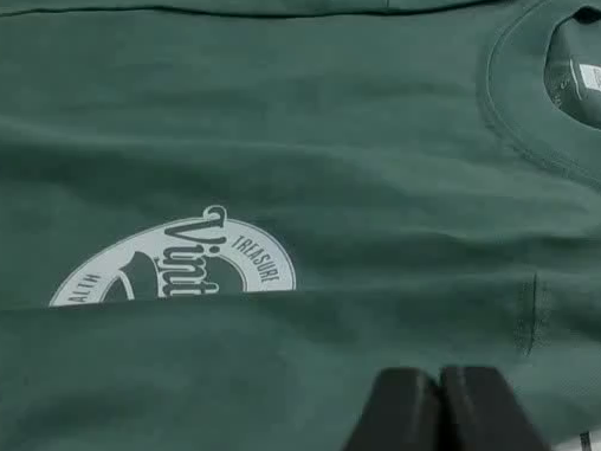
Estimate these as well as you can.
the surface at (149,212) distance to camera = 40 centimetres
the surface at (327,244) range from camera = 37 centimetres
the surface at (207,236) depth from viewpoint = 39 centimetres
